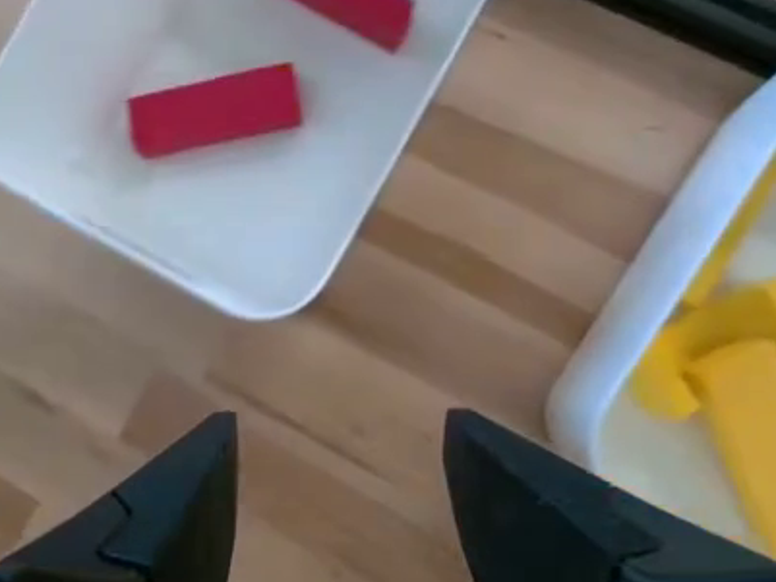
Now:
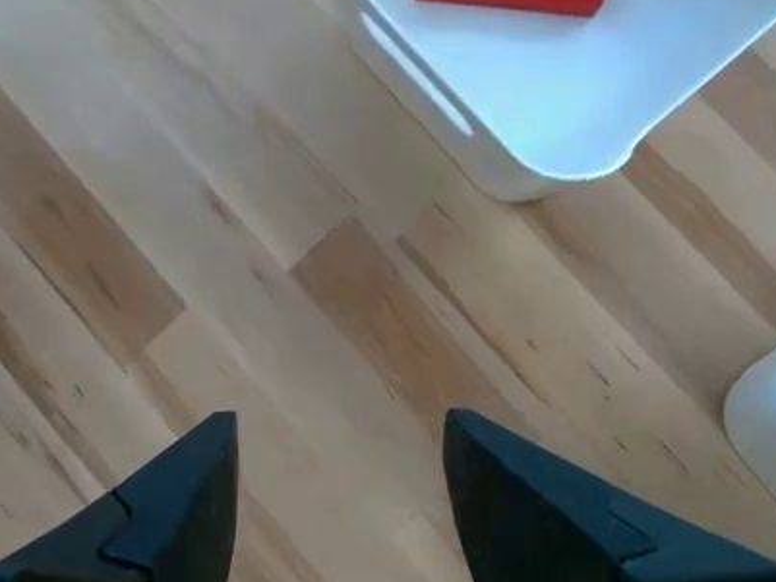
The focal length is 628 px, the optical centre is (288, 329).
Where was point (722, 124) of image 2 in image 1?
[447, 177]
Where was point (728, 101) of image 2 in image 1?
[448, 157]
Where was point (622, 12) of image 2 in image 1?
[327, 111]
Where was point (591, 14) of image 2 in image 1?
[299, 123]
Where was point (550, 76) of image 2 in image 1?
[288, 186]
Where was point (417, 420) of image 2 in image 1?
[282, 536]
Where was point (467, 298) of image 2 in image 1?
[287, 408]
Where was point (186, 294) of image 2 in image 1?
[36, 492]
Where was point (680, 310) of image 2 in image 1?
[476, 354]
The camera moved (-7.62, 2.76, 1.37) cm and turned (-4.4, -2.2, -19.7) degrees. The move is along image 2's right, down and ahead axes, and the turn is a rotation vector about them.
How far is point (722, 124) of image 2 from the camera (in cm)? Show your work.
Same point in image 1: (447, 177)
Lens distortion: small
Without the rotation = (447, 177) rotated by (4.4, 2.2, 19.7) degrees = (527, 193)
Shift in x = 527 − 722 = -195 px
Pixels from centre = 527 − 288 = 239 px
Depth = (focal length × move right − pixels from centre × move ahead) / shift = (628 × (-7.62) − 239 × 1.37) / (-195) = (-4785.36 − 327.43) / (-195) = -5112.79 / (-195) = 26.2 cm
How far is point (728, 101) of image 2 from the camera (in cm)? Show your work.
Same point in image 1: (448, 157)
Lens distortion: small
Without the rotation = (448, 157) rotated by (4.4, 2.2, 19.7) degrees = (536, 174)
Shift in x = 536 − 728 = -192 px
Pixels from centre = 536 − 288 = 248 px
Depth = (focal length × move right − pixels from centre × move ahead) / shift = (628 × (-7.62) − 248 × 1.37) / (-192) = (-4785.36 − 339.76) / (-192) = -5125.12 / (-192) = 26.7 cm
